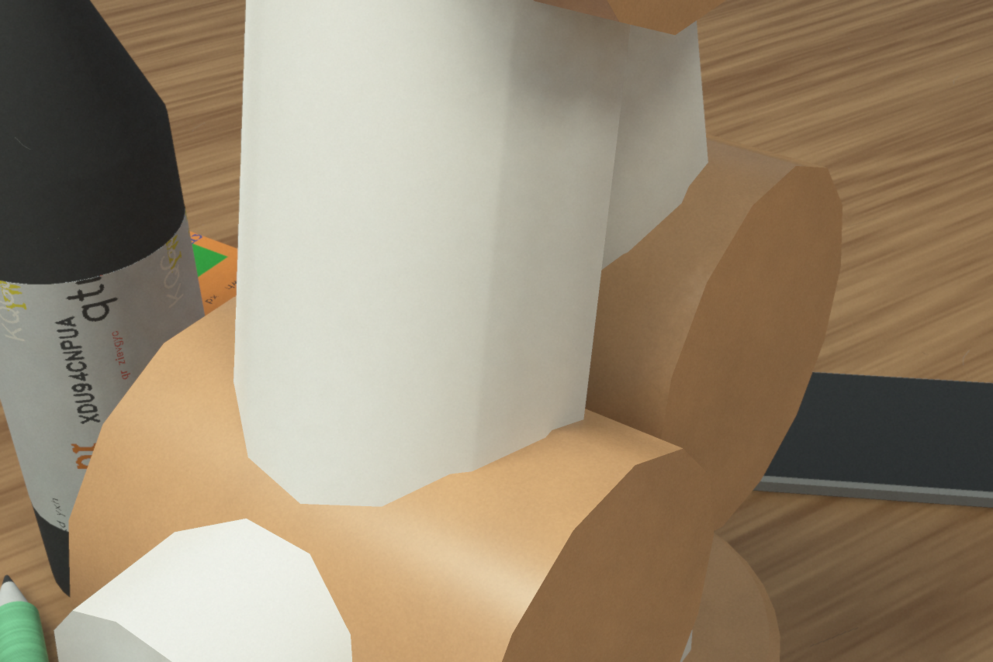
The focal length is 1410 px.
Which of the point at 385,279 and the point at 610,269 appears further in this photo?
the point at 610,269

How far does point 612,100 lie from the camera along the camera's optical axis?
290 millimetres

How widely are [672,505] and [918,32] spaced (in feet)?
2.35

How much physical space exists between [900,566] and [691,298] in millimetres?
260

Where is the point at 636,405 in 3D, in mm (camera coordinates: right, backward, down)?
(34, -339, 18)

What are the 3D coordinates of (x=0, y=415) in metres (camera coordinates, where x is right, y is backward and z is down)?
(-0.224, -0.637, 0.038)

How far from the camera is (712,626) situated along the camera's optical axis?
47.6cm

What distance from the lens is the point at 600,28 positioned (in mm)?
277

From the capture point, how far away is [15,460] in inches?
24.08

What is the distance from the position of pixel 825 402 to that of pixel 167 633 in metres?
0.40

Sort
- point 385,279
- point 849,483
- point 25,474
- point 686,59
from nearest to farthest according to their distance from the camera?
1. point 385,279
2. point 686,59
3. point 25,474
4. point 849,483

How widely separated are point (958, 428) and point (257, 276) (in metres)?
0.39

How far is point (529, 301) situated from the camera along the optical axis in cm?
28.7

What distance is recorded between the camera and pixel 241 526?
301 millimetres

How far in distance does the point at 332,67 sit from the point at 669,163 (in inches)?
3.83

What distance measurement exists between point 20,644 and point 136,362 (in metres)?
0.11

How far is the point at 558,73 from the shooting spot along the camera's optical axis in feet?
0.90

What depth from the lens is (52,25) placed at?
423mm

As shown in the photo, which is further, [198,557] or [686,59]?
[686,59]

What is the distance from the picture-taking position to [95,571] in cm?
32.6

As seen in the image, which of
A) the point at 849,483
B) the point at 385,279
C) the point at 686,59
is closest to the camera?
the point at 385,279

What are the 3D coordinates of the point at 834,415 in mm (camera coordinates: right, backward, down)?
(145, -607, 37)
